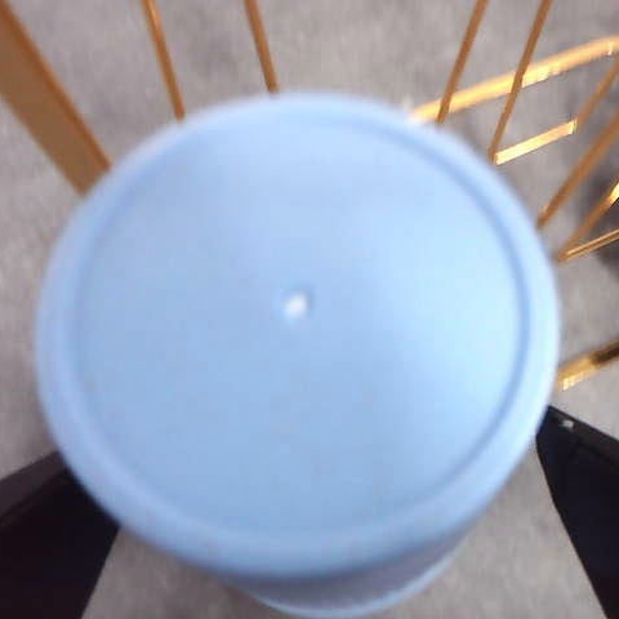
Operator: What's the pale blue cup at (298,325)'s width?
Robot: 60 millimetres
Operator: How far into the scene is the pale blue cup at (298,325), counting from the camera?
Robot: 68 millimetres
